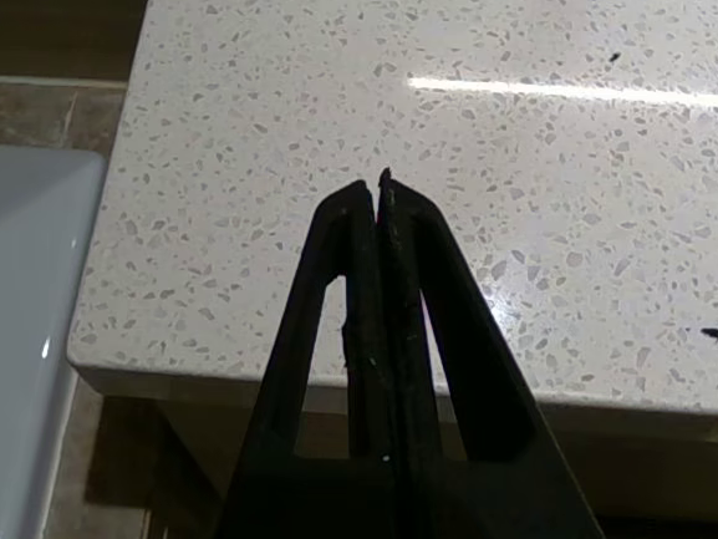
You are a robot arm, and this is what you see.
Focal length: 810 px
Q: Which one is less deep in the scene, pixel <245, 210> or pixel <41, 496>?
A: Pixel <245, 210>
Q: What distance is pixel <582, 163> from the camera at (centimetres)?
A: 30.2 cm
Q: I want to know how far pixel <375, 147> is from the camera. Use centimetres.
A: 30.2 cm
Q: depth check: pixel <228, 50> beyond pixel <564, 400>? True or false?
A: True
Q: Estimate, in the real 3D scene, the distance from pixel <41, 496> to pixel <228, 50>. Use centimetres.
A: 30.9 cm
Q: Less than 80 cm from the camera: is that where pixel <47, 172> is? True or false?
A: True
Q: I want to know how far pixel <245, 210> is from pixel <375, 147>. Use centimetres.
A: 5.5 cm
